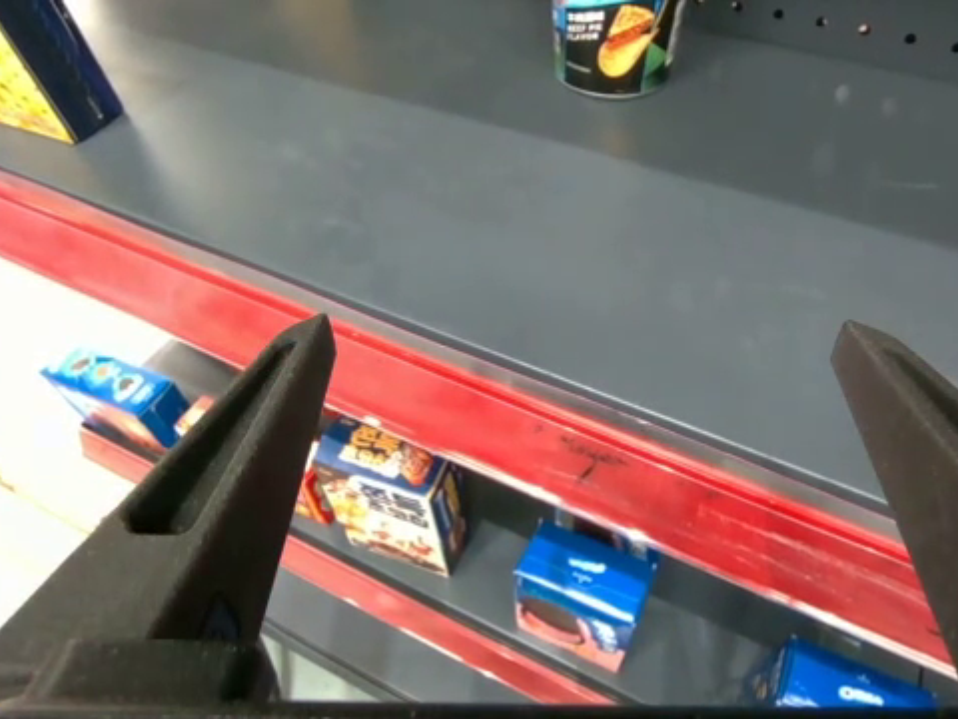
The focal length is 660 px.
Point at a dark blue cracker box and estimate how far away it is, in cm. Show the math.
Location: (126, 398)
Opposite edges: (102, 421), (126, 364)
Apparent size = √((126 − 102)² + (421 − 364)²) = 62 px
Actual size ≈ 6.1 cm
Depth = focal length × actual size ÷ apparent size = 660 × 6.1 ÷ 62 = 64.9 cm
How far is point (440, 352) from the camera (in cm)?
27.9
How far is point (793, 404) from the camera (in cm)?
26.6
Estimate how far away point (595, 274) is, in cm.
30.5
